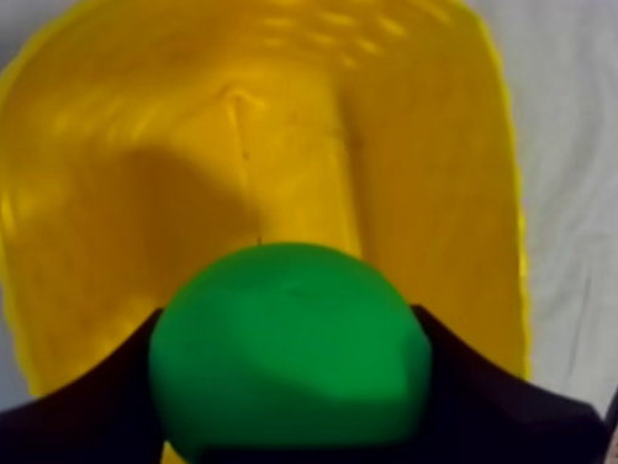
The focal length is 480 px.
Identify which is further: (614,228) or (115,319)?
(614,228)

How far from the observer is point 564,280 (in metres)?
0.293

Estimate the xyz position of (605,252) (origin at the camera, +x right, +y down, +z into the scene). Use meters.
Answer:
(0.212, 0.014, 0.294)

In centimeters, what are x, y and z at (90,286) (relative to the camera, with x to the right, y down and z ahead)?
(-9.9, 2.5, 20.1)

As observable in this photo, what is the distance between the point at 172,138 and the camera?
0.791ft

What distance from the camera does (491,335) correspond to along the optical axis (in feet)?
0.607

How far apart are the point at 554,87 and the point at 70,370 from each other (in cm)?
32.5

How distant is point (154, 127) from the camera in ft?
0.776

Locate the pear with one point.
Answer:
(290,358)

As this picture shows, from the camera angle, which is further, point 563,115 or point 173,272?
point 563,115

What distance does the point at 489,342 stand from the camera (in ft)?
0.610

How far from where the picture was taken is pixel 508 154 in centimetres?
16.1

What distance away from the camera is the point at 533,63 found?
10.98 inches

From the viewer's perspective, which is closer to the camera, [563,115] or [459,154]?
[459,154]

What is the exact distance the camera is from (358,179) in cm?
25.9

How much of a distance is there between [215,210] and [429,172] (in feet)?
0.373

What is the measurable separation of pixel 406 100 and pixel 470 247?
7.3 cm

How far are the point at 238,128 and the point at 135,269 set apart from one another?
0.304 feet
